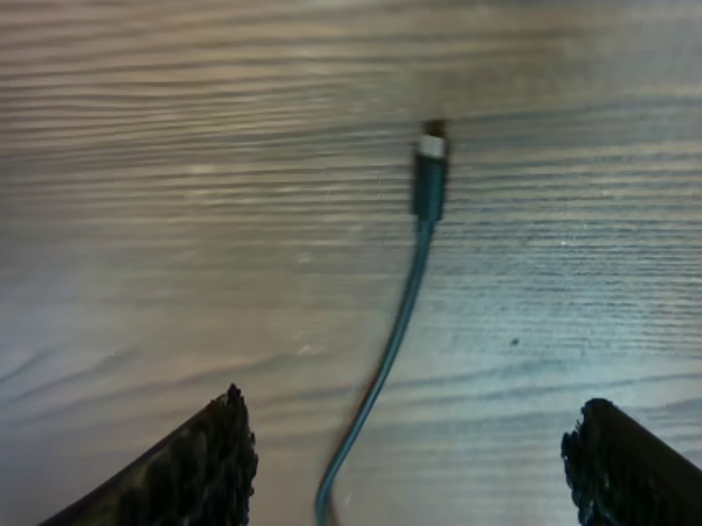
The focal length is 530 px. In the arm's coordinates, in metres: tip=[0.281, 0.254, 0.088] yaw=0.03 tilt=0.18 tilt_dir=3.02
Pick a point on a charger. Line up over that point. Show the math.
Charger: pixel (428, 187)
Where the gripper would land: (475, 224)
Offset right in the image ≈ -0.016 m
Offset up in the image ≈ 0.014 m
Image right, in the arm's axes = (cos(yaw), sin(yaw)) = (cos(0.03), sin(0.03)) = (1.000, 0.030)
Image up, in the arm's axes = (-sin(yaw), cos(yaw)) = (-0.030, 1.000)
Move = offset right · image right + offset up · image up = -0.016 · (1.000, 0.030) + 0.014 · (-0.030, 1.000) = (-0.016, 0.014) m
New position = tip + move = (0.281, 0.254) + (-0.016, 0.014) = (0.265, 0.268) m
Distance to move = √((-0.016)² + 0.014²) = 0.021 m
Lined up to begin with (within 0.02 m)? 0.021 ≥ 0.02, so no
